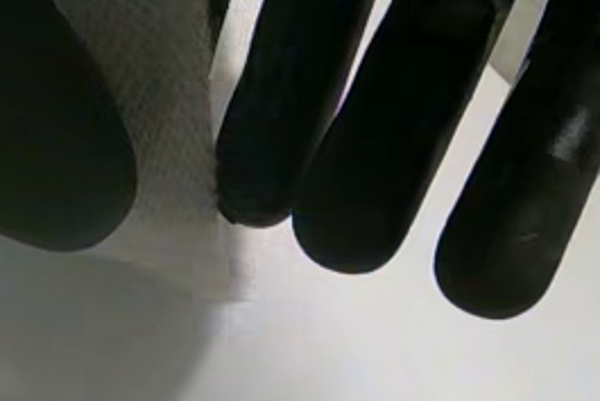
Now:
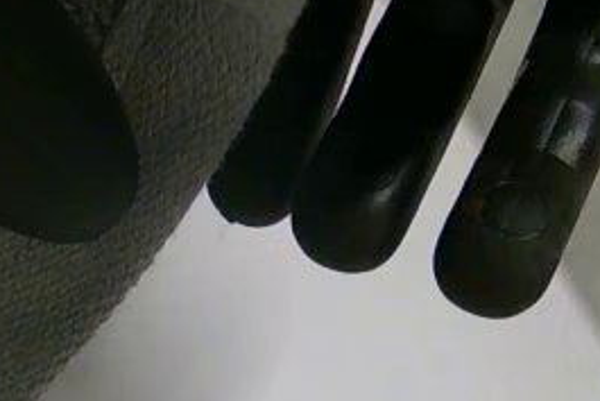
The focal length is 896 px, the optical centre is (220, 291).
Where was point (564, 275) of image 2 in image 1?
out of view
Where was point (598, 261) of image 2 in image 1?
out of view
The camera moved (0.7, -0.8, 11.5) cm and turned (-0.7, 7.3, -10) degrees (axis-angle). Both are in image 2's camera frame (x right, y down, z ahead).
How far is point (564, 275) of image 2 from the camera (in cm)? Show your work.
In image 1: out of view, so can't triangulate
Depth ~ 59.2 cm
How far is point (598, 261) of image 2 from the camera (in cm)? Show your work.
In image 1: out of view, so can't triangulate
Depth ~ 58.1 cm
